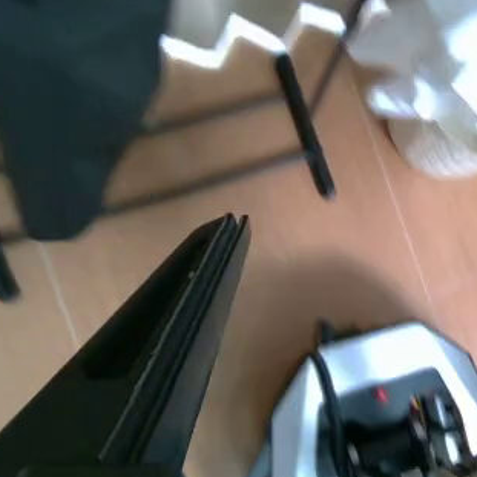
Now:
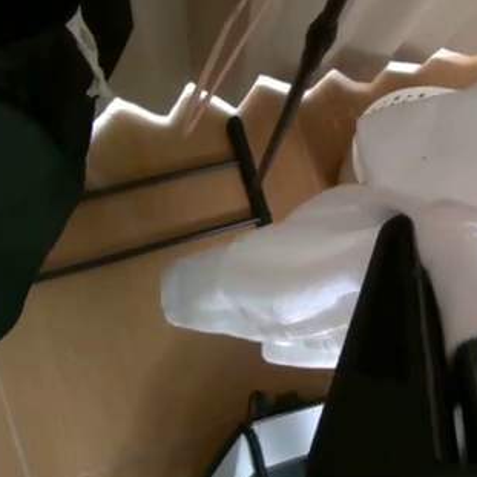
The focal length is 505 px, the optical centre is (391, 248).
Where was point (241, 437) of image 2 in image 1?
[308, 364]
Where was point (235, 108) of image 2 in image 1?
[282, 43]
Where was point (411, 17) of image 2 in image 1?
out of view
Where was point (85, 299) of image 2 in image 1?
[144, 238]
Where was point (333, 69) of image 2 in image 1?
out of view
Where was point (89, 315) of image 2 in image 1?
[149, 253]
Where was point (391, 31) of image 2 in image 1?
out of view
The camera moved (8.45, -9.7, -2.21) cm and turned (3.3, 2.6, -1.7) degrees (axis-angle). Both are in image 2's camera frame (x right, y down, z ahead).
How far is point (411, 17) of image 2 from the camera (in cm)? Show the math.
Match in image 1: out of view, so can't triangulate
Estimated depth ≈ 119.3 cm
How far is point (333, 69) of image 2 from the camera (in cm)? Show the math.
Match in image 1: out of view, so can't triangulate
Estimated depth ≈ 146.5 cm
